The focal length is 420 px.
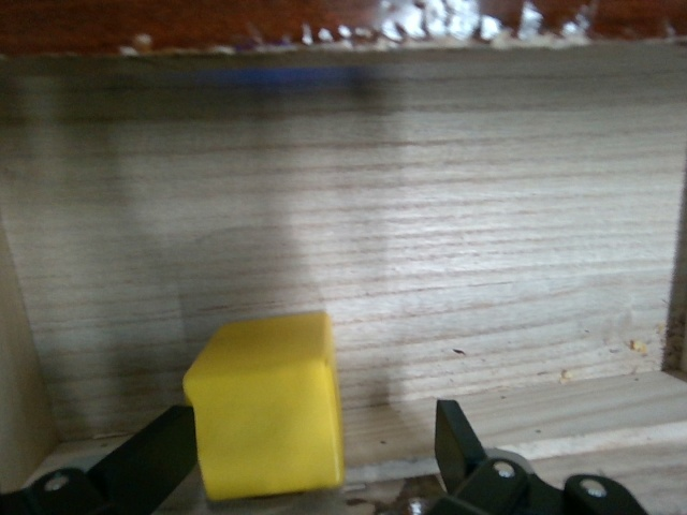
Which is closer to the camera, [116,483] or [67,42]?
[67,42]

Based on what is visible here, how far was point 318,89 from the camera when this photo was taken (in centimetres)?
16.8

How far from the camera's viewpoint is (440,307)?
193 mm

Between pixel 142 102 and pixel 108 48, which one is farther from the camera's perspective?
pixel 142 102

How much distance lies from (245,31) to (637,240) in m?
0.201

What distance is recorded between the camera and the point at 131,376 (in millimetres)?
184

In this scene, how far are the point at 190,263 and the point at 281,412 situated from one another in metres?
0.076

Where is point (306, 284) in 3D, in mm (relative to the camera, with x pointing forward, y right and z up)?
(184, -18, -11)

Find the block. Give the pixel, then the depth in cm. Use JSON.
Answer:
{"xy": [269, 401], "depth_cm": 14.0}

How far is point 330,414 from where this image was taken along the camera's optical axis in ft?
0.468

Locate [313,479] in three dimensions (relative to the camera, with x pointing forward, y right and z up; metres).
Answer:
(0.146, -0.011, -0.078)

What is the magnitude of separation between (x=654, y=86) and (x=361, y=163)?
0.136 meters

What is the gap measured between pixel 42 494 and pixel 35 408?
0.290 feet

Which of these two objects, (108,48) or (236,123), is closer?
(108,48)

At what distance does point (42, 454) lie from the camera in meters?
0.174

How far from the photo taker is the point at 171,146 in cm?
16.7

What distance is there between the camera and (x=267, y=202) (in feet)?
0.576

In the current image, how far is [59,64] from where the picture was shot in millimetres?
85

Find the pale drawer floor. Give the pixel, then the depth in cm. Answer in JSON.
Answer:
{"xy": [430, 269], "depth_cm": 18.9}
